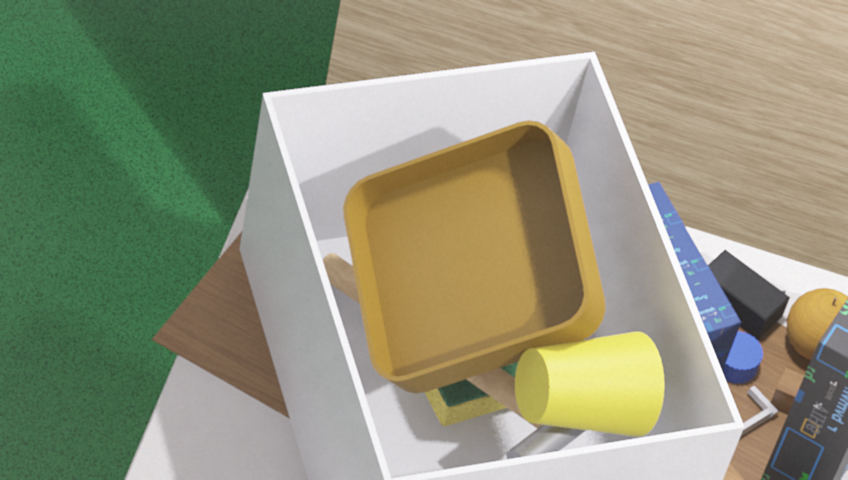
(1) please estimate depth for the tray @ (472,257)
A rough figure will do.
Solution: ~8 ft.
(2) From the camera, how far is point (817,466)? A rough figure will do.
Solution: ~8 ft.
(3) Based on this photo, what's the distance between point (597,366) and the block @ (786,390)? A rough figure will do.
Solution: ~1 ft.
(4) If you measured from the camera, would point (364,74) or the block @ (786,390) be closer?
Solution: The block @ (786,390).
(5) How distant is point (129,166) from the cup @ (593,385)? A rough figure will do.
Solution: ~4 ft.
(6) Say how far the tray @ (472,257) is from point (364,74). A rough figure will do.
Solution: ~2 ft.
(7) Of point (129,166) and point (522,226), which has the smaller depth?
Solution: Point (522,226).
